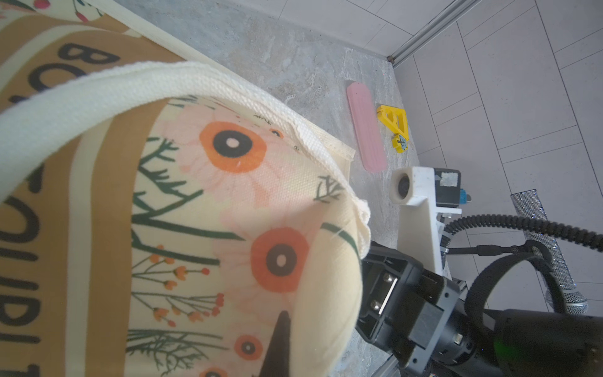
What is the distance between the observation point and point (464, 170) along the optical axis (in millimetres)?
633

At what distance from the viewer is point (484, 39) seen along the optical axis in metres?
0.56

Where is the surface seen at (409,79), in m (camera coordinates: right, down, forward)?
(0.386, -0.367, 0.705)

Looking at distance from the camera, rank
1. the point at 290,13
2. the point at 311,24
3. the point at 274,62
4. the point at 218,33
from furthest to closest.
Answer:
the point at 311,24, the point at 290,13, the point at 274,62, the point at 218,33

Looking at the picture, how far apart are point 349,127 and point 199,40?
339 mm

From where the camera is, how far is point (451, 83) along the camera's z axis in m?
0.62

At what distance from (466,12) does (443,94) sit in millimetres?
189

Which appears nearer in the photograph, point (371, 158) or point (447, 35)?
point (371, 158)

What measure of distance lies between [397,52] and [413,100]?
5.92 inches

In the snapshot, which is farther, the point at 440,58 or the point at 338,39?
the point at 440,58

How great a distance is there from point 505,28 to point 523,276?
23.54 inches

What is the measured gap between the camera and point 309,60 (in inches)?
18.76

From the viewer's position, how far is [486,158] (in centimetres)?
59.1

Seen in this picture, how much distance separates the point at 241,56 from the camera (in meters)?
0.38

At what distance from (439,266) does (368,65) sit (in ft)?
2.01

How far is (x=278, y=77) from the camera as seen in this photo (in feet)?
1.36

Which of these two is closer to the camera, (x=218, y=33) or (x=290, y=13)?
(x=218, y=33)

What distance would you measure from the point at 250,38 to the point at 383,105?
0.39 meters

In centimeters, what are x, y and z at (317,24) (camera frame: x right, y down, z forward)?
(5.4, -38.1, 49.8)

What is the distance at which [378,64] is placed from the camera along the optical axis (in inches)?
25.50

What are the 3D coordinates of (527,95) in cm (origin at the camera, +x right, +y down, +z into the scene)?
(57.2, -23.0, 51.4)

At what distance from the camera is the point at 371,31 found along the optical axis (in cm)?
56.6

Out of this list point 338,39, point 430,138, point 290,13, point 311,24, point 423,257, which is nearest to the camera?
point 423,257
